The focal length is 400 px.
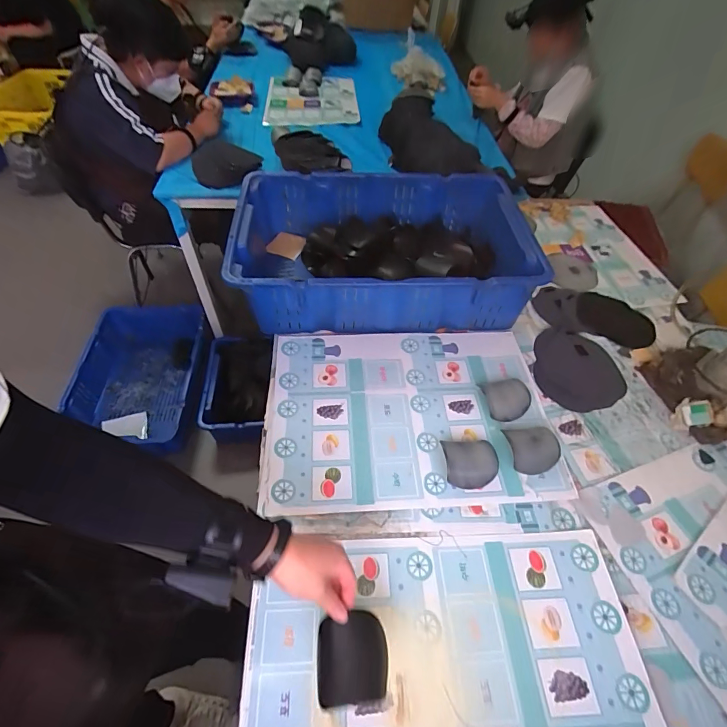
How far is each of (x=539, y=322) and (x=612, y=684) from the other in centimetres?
71.1

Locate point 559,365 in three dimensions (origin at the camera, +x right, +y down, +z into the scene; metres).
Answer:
(0.437, 0.005, 0.895)

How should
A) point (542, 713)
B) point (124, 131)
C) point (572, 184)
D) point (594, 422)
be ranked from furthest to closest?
point (572, 184), point (124, 131), point (594, 422), point (542, 713)

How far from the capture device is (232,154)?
4.446 feet

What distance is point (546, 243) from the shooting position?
1227 millimetres

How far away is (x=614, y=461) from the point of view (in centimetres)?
76.6

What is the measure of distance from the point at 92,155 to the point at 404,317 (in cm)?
144.2

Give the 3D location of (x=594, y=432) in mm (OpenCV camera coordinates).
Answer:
(461, 138, 801)

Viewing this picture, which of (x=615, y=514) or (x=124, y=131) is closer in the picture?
(x=615, y=514)

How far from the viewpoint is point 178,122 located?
150.7 cm

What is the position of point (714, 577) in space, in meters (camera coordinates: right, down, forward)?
(0.555, 0.337, 0.632)

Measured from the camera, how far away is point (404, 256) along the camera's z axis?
97.7cm

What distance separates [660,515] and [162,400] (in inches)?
66.92

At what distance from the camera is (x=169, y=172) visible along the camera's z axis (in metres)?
1.345

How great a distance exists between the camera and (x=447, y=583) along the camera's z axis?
61.2 cm

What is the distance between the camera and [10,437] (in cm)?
34.7

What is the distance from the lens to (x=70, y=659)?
15.16 inches

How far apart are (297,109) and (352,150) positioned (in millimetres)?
525

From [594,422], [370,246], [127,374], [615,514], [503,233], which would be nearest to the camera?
[615,514]

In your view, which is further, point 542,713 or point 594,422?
point 594,422

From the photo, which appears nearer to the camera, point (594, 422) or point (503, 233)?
point (594, 422)

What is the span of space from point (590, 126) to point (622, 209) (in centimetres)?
41.8

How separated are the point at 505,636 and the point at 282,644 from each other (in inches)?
12.32
